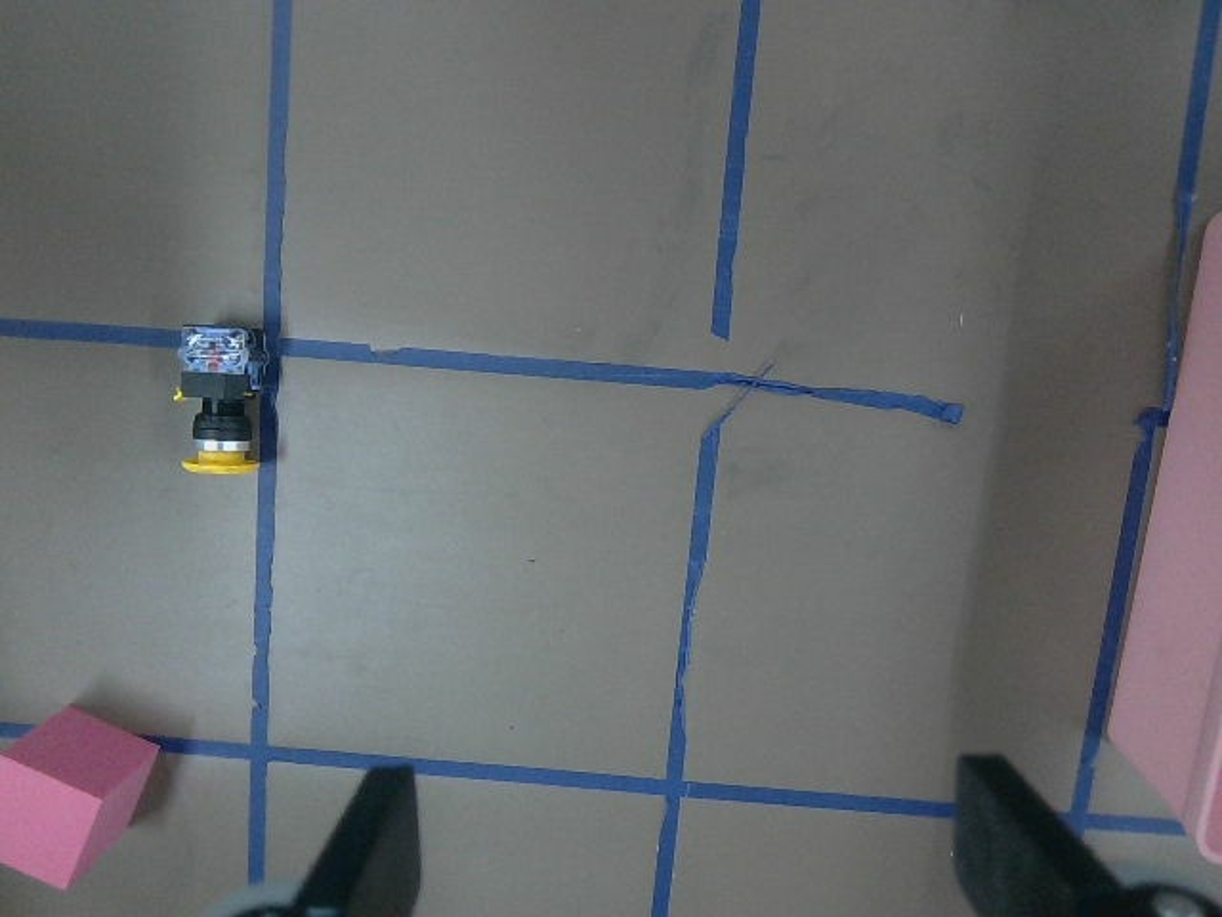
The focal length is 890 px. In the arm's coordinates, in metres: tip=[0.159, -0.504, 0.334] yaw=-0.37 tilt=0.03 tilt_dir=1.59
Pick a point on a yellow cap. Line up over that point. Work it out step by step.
Yellow cap: pixel (210, 463)
Spot straight below the gripper: (648, 517)
Error right in the picture ≈ -0.227 m
Error up in the picture ≈ 0.038 m
Picture right, in the arm's axes = (cos(yaw), sin(yaw)) = (cos(-0.37), sin(-0.37)) = (0.932, -0.362)
Picture up, in the arm's axes = (-sin(yaw), cos(yaw)) = (0.362, 0.932)
Move = error right × picture right + error up × picture up = -0.227 × (0.932, -0.362) + 0.038 × (0.362, 0.932) = (-0.198, 0.118) m
Target = tip + move = (0.159, -0.504) + (-0.198, 0.118) = (-0.039, -0.386) m
Length of the move = √((-0.198)² + 0.118²) = 0.230 m
Lined up before moving (within 0.02 m)? 0.230 ≥ 0.02, so no
